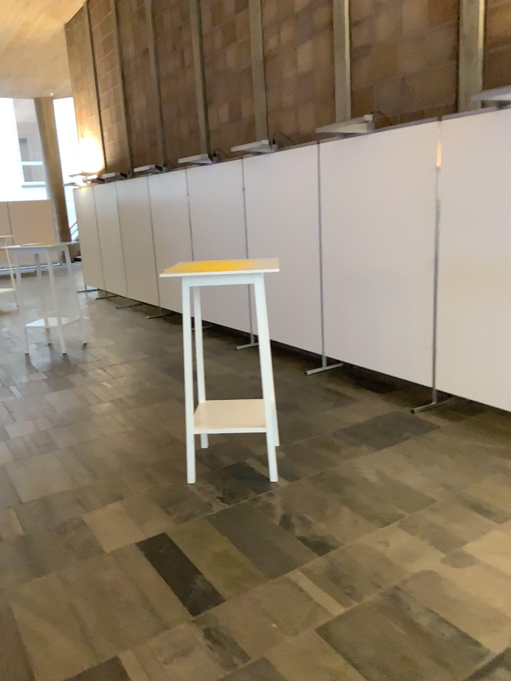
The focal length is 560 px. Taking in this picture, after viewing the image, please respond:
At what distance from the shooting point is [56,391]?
189 inches

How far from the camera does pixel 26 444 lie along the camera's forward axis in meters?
3.75

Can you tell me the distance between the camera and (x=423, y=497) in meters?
2.84

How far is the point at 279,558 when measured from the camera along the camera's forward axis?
2.42 meters

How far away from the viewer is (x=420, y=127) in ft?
12.3

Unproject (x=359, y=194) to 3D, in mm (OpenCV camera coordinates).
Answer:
(787, -1105, 4320)

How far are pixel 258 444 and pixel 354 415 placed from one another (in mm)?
817

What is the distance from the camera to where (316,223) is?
4.77 meters

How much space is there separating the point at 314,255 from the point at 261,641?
3.43m

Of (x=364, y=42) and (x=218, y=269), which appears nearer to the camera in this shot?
(x=218, y=269)

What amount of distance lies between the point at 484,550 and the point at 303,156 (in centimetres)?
342

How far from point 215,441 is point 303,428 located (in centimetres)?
60

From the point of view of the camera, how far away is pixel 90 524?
276 centimetres

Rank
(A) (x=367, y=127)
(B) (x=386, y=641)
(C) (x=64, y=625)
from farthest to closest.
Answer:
1. (A) (x=367, y=127)
2. (C) (x=64, y=625)
3. (B) (x=386, y=641)

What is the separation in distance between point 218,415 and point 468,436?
5.19ft

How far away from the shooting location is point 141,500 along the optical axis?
9.72ft

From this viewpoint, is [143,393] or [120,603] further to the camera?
[143,393]

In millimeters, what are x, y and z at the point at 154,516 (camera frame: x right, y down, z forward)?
(-508, 884, 2807)

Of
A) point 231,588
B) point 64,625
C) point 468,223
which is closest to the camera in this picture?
point 64,625

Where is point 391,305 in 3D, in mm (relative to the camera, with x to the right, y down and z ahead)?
(1016, -246, 4254)

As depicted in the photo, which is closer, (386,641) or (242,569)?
(386,641)

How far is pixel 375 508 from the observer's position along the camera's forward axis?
277cm

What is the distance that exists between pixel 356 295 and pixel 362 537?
2.39m
